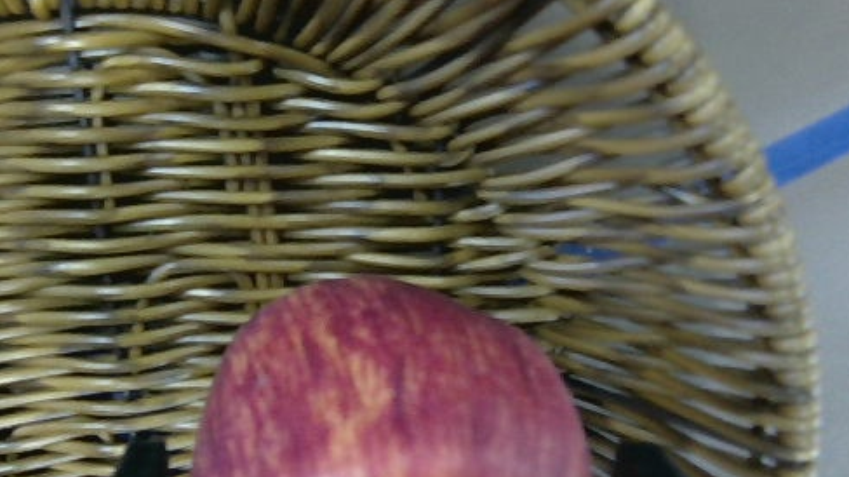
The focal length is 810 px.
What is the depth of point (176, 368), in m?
0.187
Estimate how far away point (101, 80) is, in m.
0.161
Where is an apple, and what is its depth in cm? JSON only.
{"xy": [392, 458], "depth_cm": 11.8}
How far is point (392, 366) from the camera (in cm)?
12.7
